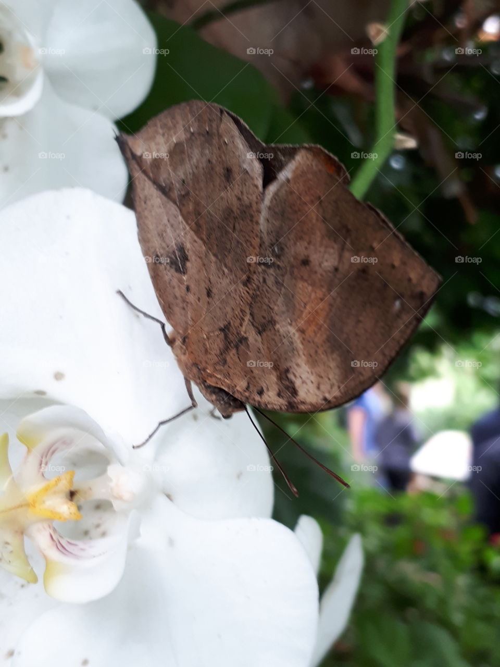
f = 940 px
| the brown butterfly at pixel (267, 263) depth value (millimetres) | 159 |
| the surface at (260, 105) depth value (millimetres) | 198 |
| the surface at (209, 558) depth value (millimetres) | 164 |
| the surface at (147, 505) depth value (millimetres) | 169 |
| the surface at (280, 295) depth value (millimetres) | 160 |
